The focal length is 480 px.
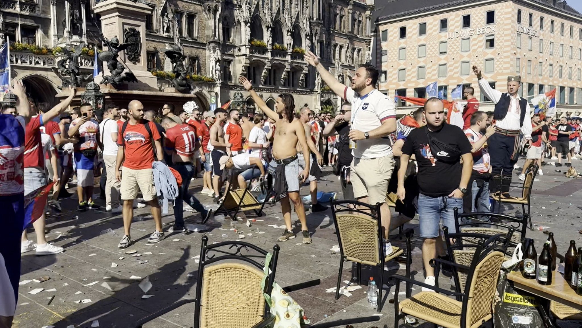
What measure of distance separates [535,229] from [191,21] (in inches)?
1551

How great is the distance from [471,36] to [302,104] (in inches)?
832

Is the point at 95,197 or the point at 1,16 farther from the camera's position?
the point at 1,16

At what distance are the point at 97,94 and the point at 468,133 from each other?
9980 millimetres

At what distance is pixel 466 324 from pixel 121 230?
632 cm

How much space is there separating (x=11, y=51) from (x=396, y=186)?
3083 cm

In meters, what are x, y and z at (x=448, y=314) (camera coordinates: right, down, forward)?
(1.20, 1.15, 3.64)

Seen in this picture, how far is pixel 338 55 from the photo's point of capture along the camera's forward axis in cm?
5872

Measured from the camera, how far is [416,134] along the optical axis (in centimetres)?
530

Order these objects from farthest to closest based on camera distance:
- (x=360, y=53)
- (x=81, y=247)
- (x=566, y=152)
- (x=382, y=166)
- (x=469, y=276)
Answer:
(x=360, y=53) > (x=566, y=152) > (x=81, y=247) > (x=382, y=166) > (x=469, y=276)

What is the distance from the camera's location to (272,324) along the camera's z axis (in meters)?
2.82

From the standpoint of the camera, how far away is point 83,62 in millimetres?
31141

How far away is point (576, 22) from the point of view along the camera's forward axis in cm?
6297

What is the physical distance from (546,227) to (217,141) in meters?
6.77

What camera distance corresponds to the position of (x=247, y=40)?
45.2 m

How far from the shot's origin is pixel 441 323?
138 inches

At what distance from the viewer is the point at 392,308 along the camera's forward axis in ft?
15.8

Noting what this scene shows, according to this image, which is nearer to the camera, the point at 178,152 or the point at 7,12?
the point at 178,152

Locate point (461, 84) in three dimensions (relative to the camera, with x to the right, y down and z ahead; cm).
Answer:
(1815, -845, 5103)

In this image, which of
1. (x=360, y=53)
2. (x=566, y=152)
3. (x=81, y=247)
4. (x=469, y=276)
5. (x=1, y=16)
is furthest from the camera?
(x=360, y=53)

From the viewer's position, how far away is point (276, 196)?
8.47 metres

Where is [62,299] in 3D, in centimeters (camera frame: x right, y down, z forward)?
(-242, 143, 507)

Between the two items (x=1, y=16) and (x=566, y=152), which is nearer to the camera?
(x=566, y=152)
